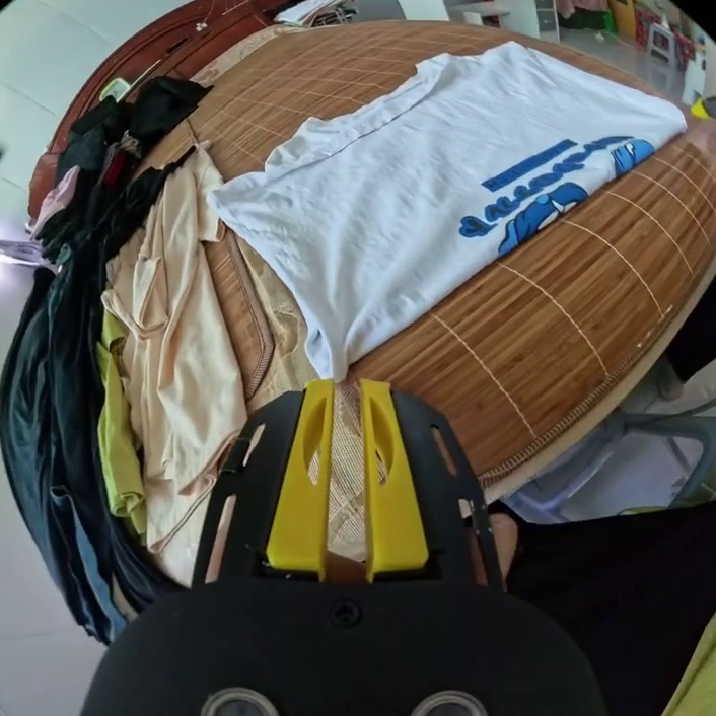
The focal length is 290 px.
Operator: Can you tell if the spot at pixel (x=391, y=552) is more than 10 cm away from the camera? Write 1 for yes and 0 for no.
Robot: 0
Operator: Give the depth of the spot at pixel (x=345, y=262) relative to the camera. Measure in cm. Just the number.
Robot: 26.6
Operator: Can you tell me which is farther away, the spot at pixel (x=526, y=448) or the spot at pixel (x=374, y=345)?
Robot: spot at pixel (x=374, y=345)
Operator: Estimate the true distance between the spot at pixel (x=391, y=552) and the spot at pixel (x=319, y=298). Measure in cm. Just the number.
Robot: 21.9
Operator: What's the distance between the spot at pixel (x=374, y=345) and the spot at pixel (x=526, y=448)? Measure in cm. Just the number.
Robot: 12.7
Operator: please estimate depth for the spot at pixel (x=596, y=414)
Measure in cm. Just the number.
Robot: 14.3
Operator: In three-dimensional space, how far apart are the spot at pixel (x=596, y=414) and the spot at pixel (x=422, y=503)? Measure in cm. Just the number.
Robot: 15.5
